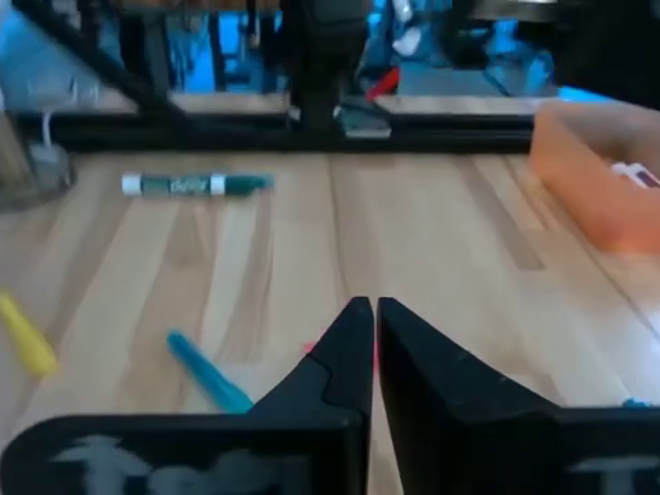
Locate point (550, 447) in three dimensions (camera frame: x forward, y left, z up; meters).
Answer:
(0.037, -0.019, -0.017)

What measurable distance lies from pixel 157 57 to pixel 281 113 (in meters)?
1.08

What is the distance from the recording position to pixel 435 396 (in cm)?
6.5

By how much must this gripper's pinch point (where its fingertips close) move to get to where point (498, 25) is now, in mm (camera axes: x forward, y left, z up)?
(84, -61, 115)

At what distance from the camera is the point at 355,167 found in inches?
18.78

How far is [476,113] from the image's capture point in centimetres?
55.5

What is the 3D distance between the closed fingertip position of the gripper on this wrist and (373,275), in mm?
234

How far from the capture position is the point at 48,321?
11.70 inches

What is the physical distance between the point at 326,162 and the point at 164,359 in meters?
0.28

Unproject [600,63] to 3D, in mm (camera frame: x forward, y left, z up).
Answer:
(197, -122, 83)

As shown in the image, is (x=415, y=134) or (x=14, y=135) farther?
(x=415, y=134)

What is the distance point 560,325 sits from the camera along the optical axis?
1.010ft

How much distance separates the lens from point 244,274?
0.34 meters

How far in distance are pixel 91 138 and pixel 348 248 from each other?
0.31 metres

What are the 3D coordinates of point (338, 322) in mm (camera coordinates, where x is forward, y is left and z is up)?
(90, -2, -15)

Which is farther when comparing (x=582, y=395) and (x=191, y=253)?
(x=191, y=253)

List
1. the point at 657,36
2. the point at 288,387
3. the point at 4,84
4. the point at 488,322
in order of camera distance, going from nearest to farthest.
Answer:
1. the point at 288,387
2. the point at 657,36
3. the point at 488,322
4. the point at 4,84

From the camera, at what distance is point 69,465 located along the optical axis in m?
0.04

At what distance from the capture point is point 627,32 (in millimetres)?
185

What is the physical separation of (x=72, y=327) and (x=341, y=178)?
0.27m

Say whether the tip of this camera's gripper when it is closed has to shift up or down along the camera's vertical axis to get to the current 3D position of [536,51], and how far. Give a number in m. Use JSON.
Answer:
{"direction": "up", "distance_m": 0.112}

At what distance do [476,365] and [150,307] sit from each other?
0.28 metres

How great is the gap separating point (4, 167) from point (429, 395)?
0.46 metres

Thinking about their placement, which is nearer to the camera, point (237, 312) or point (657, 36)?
point (657, 36)

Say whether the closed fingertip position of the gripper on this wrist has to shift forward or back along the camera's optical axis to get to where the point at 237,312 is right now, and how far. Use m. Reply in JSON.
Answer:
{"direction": "forward", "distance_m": 0.200}

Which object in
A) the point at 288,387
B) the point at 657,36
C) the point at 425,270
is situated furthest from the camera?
the point at 425,270

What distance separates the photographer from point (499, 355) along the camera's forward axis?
11.25 inches
